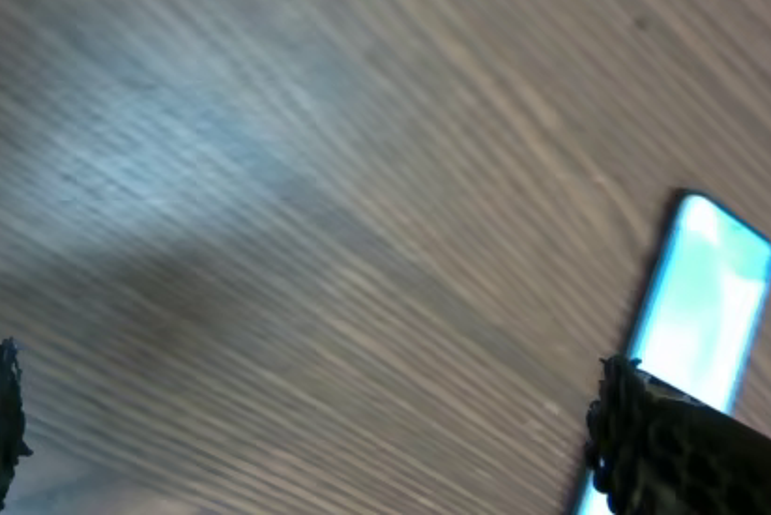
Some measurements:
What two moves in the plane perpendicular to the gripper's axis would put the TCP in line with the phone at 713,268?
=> right by 0.167 m, down by 0.074 m
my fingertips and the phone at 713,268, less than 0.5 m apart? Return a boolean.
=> true
